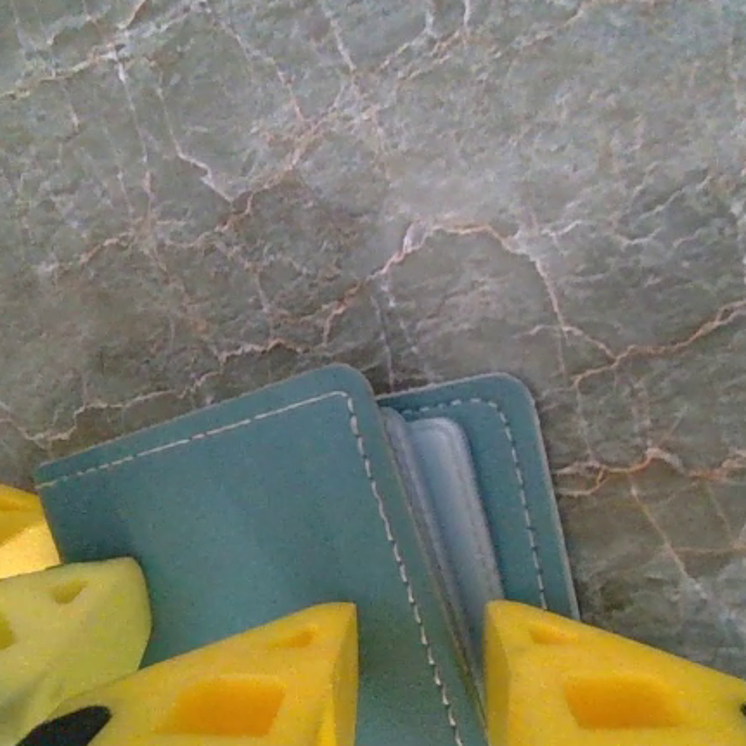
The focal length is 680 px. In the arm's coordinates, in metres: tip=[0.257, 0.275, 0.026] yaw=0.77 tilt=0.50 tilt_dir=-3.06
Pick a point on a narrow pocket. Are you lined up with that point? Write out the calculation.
Narrow pocket: pixel (445, 490)
Where the gripper would land: (421, 633)
Gap right in the picture ≈ 0.003 m
Gap up in the picture ≈ 0.020 m
Picture right, in the arm's axes = (cos(yaw), sin(yaw)) = (cos(0.77), sin(0.77)) = (0.718, 0.696)
Picture up, in the arm's axes = (-sin(yaw), cos(yaw)) = (-0.696, 0.718)
Move = gap right * picture right + gap up * picture up = 0.003 * (0.718, 0.696) + 0.020 * (-0.696, 0.718) = (-0.012, 0.016) m
Goal = tip + move = (0.257, 0.275) + (-0.012, 0.016) = (0.245, 0.291) m
Distance to move = sqrt((-0.012)^2 + 0.016^2) = 0.02000 m
Lined up (within 0.02 m)? 0.02000 >= 0.02, so no
